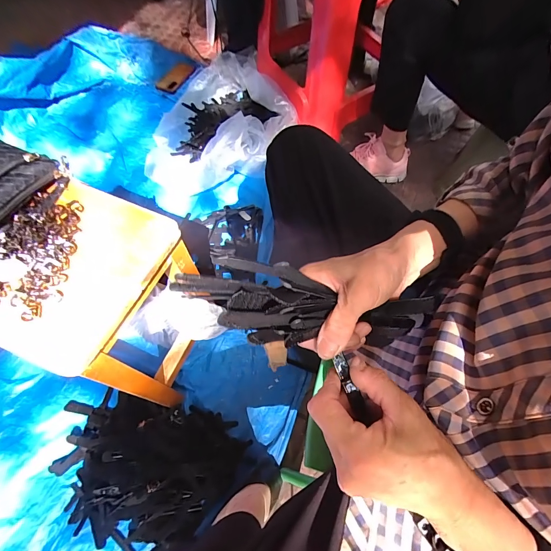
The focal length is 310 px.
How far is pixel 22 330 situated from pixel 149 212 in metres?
0.204

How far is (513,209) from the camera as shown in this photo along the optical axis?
288 mm

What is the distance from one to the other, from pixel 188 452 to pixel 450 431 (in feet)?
1.833

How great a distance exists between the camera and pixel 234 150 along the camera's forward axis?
0.885m

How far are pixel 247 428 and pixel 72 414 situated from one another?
38.5 centimetres

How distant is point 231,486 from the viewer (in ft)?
1.932

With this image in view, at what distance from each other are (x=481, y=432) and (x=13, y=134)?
4.793ft

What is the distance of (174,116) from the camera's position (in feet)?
3.714

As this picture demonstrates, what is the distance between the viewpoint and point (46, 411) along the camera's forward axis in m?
0.708

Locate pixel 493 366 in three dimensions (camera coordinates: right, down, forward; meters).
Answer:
(0.158, 0.066, 0.212)

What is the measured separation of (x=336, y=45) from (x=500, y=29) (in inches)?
14.19

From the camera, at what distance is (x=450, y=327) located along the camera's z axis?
24.3cm

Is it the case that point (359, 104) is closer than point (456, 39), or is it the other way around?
point (456, 39)

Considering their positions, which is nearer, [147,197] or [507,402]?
[507,402]

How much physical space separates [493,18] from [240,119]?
54.5cm

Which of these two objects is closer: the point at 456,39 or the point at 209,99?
the point at 456,39

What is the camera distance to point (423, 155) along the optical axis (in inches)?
43.41

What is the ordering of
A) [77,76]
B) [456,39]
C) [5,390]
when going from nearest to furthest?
[456,39], [5,390], [77,76]

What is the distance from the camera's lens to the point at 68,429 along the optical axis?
68.5 centimetres

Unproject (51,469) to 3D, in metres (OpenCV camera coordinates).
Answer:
(-0.451, 0.398, 0.647)

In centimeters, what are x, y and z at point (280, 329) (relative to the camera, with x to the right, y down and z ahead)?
(0.4, 3.9, 22.1)

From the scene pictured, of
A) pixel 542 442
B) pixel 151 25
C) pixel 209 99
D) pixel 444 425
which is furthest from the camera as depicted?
pixel 151 25

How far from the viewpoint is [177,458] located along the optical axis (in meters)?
0.604
